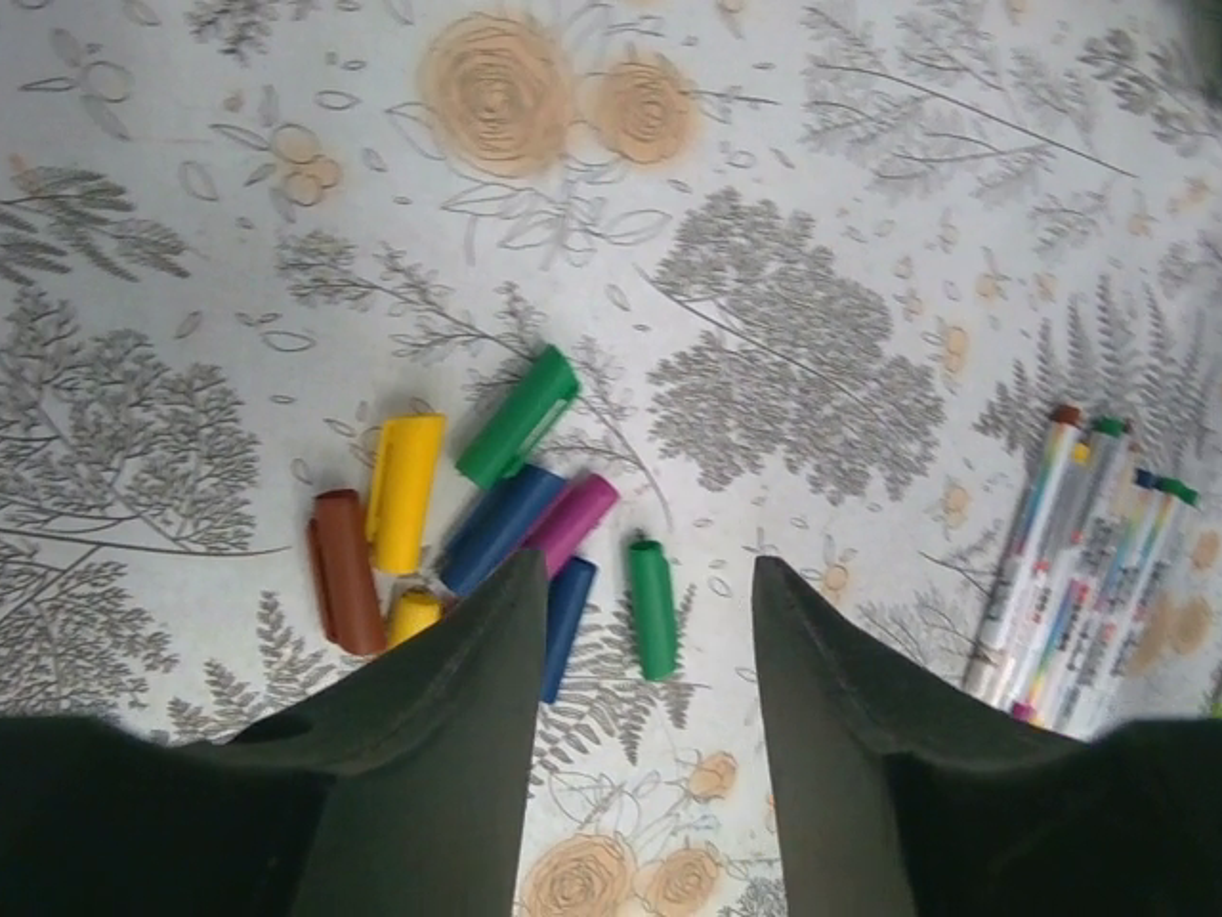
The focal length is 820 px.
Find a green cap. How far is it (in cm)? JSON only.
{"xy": [541, 396], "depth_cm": 21.7}
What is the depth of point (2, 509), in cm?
17.5
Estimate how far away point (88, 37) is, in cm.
16.7
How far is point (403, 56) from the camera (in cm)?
19.5
